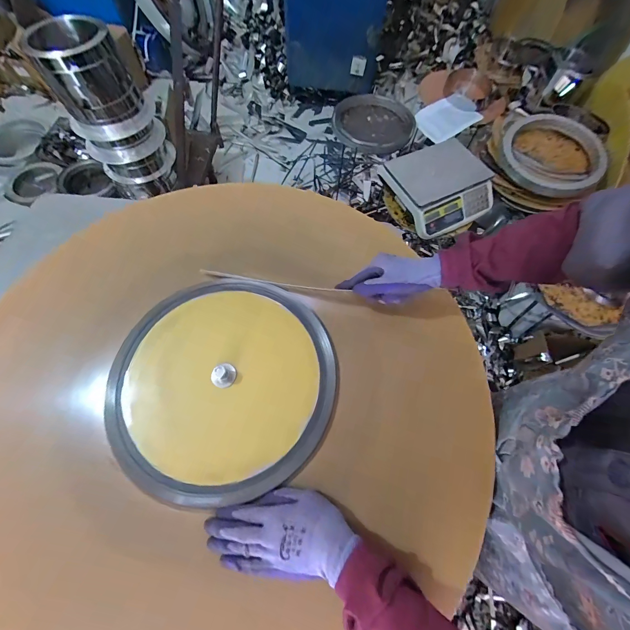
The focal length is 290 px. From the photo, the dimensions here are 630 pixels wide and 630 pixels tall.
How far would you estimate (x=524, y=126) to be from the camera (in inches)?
44.89

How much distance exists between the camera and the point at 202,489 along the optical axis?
0.39m

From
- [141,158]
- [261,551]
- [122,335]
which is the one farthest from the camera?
[141,158]

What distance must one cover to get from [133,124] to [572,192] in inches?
64.87

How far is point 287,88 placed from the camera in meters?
2.06

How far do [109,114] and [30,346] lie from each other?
0.89m

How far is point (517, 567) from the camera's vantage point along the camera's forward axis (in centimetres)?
40.5

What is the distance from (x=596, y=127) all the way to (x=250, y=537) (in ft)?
5.93

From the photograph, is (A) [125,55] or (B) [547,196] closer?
(B) [547,196]

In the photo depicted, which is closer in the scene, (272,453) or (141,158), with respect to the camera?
(272,453)

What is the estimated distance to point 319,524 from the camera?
13.92 inches

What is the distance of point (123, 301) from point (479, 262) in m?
0.69

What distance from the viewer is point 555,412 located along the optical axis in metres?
0.26

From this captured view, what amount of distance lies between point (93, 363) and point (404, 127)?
1.45m

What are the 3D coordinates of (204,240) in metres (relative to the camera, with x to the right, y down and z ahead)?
(-0.235, -0.158, 0.615)

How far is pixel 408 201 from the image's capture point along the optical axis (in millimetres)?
1030

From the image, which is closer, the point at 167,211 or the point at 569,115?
the point at 167,211

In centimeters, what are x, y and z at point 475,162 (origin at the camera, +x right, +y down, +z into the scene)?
(60.7, -57.7, 108.3)

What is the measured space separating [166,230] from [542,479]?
69.0cm

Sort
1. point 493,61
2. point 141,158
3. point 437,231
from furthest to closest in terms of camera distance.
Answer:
point 493,61 → point 141,158 → point 437,231

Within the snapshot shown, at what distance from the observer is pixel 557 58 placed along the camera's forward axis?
1369 mm

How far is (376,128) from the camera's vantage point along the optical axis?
1252mm

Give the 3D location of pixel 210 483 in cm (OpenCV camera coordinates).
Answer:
(-14.1, 22.8, 39.4)
